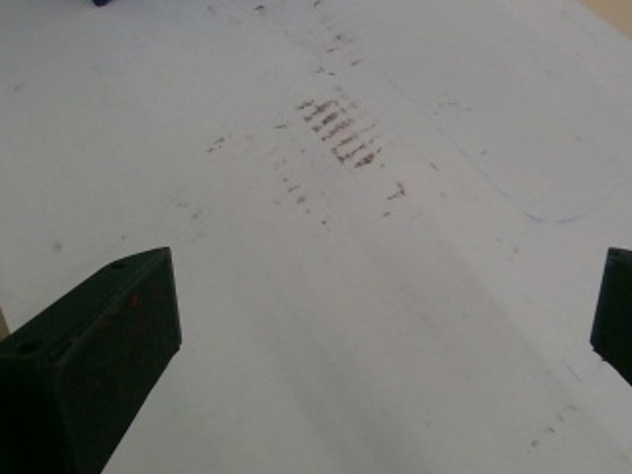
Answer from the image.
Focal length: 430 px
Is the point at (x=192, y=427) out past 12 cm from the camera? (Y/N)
Y.

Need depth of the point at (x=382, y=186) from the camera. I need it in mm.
290 mm.

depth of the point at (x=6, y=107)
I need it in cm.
33.3 cm.

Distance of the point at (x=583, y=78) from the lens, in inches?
13.0 in.

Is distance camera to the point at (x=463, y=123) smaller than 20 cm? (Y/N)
N.

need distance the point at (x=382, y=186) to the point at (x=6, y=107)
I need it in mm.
285 mm.

